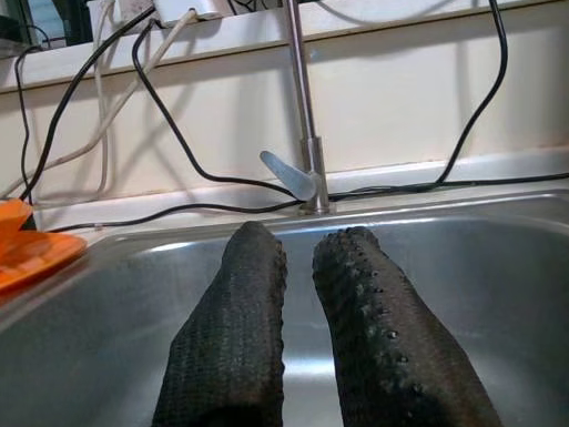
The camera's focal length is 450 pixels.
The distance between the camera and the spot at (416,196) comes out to 52.1cm.
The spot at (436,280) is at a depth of 45.7cm.
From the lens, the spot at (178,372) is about 6.1cm away.
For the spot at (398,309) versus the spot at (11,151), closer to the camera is the spot at (398,309).
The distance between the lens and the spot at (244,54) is 52.9cm.
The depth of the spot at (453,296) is 45.3cm.
